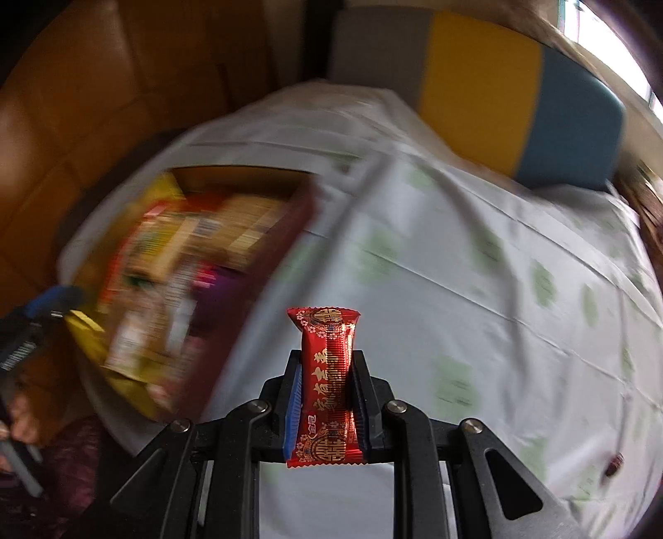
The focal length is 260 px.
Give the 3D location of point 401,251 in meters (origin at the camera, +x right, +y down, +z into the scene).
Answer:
(0.076, -0.038, 0.245)

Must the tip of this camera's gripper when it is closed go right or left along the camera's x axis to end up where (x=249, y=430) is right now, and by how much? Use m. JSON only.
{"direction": "left", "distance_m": 0.024}

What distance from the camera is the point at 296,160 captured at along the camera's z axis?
1.160 feet

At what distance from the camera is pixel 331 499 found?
0.14 metres

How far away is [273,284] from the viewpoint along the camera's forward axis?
0.778 feet

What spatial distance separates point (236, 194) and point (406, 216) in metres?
0.20

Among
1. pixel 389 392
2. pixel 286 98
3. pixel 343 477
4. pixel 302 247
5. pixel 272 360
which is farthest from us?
pixel 286 98

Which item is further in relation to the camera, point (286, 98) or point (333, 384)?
point (286, 98)

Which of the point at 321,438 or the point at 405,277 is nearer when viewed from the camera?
the point at 321,438

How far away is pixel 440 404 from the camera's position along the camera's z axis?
0.557 feet

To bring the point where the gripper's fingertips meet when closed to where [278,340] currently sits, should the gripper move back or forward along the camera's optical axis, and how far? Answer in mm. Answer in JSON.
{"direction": "forward", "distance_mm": 74}

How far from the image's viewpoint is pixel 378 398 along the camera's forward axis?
0.09 metres

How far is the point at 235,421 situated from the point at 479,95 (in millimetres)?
925

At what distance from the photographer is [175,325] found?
0.20 meters

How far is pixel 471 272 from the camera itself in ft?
0.76

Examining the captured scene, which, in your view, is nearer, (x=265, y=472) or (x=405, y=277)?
(x=265, y=472)

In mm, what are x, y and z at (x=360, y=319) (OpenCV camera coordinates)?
(29, 25, 211)

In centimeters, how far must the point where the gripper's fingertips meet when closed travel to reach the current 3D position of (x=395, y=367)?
8.4

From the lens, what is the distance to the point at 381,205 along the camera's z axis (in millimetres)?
269

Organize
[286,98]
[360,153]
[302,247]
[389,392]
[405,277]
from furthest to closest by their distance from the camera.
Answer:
1. [286,98]
2. [360,153]
3. [302,247]
4. [405,277]
5. [389,392]

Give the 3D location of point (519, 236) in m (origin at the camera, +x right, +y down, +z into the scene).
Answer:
(0.248, -0.067, 0.252)

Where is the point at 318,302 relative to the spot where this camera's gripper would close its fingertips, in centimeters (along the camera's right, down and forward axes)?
(-0.8, -2.5, 8.6)

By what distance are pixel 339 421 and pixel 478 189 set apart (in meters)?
0.35

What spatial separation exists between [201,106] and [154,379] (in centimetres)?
114.2

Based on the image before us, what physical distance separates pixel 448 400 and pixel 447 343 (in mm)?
49

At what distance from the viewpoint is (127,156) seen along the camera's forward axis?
622 millimetres

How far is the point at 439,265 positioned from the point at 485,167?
68.9 cm
